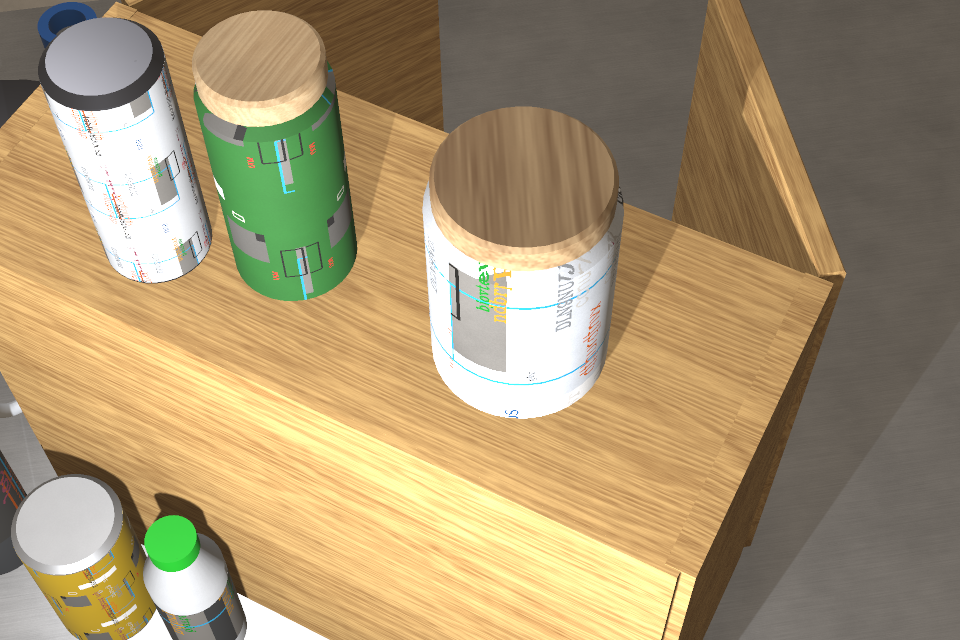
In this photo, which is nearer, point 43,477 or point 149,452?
point 149,452

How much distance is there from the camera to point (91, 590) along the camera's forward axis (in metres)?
0.870

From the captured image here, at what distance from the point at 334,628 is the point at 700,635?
0.755ft

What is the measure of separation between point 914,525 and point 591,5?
53.6cm

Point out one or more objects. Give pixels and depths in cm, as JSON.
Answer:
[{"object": "bottle", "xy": [191, 583], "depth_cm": 84.9}, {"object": "can", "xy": [127, 146], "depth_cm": 62.1}]

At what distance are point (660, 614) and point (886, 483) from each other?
1.309 ft

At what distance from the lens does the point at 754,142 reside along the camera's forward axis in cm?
78.0

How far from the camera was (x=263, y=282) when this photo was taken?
2.252 ft

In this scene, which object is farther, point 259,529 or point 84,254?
point 259,529

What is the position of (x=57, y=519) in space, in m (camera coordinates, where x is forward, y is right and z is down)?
(0.860, -0.251, 0.119)

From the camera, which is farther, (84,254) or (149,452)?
(149,452)

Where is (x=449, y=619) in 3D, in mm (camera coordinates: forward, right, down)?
(802, -17, 166)

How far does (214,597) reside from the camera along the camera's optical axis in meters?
0.868

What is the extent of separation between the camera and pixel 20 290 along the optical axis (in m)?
0.729

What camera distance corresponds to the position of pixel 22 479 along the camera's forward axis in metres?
1.012

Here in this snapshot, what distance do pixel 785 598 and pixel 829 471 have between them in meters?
0.103

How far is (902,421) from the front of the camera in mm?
1031

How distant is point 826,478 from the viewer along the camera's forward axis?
3.303 feet
